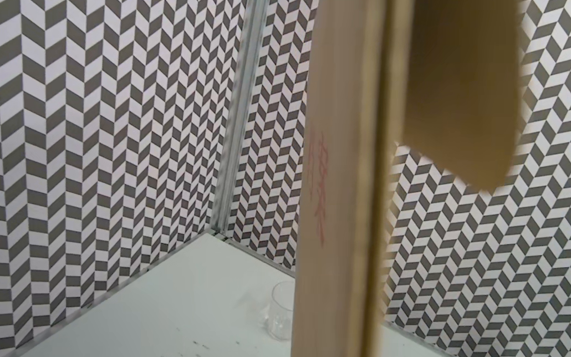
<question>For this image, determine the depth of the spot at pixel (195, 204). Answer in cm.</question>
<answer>About 83.3 centimeters.</answer>
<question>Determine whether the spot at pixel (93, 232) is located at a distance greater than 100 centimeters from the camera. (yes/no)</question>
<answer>No</answer>
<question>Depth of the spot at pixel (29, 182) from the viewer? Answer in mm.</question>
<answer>Around 492 millimeters.</answer>
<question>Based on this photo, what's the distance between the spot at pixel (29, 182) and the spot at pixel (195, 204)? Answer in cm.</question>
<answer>Around 36.8 centimeters.</answer>
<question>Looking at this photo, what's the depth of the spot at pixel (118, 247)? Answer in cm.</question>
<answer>That's 67.3 centimeters.</answer>
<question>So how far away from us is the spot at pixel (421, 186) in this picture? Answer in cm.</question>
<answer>69.5 centimeters, roughly.</answer>
